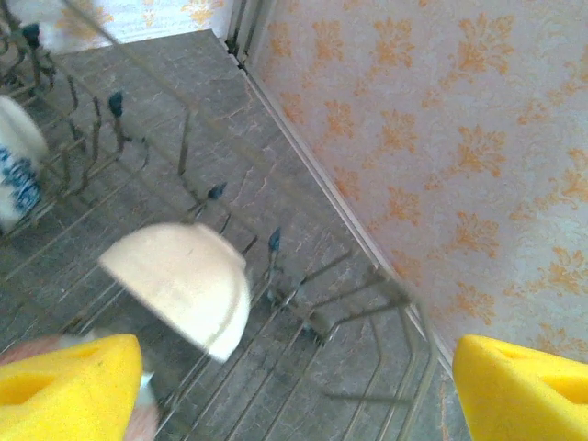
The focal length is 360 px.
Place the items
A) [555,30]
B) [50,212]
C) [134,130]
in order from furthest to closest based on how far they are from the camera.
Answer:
[134,130]
[50,212]
[555,30]

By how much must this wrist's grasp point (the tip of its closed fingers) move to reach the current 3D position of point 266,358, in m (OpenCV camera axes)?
(-0.031, 0.103, 0.258)

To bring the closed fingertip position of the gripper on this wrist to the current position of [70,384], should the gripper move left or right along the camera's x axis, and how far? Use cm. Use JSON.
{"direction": "left", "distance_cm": 4.3}

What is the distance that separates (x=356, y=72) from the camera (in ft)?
1.378

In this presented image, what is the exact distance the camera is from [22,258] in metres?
0.311

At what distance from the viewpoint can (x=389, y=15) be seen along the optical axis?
35.9 centimetres

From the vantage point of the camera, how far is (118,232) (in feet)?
1.143

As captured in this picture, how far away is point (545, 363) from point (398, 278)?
44.1 cm

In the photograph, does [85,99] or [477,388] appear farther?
[85,99]

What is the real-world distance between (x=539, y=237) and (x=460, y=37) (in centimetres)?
19.9

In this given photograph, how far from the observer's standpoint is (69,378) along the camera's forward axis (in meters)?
0.068

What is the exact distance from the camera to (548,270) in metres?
0.344

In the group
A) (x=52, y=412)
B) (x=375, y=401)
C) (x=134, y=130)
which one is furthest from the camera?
(x=134, y=130)

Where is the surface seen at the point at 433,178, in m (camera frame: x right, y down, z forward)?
(0.151, -0.043, 0.401)

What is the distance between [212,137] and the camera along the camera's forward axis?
43.2cm

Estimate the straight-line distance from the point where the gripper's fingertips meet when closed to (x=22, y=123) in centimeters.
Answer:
24.6

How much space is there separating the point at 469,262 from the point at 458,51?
0.738ft

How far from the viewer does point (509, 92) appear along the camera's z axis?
1.001 ft

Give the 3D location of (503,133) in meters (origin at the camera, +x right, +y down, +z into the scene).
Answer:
(0.187, -0.076, 0.324)

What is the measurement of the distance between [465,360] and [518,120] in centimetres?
29.3

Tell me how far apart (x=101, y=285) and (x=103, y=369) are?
0.285 m

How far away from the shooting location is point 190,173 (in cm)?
40.2

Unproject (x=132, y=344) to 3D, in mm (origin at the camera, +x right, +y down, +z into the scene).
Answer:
(-41, 32, 89)

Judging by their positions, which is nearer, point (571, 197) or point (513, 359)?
point (513, 359)

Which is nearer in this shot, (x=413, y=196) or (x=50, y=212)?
(x=50, y=212)

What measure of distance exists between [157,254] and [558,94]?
1.049 feet

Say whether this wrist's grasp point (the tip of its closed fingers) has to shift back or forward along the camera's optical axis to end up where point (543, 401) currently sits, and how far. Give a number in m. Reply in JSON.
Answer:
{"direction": "back", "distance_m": 0.032}
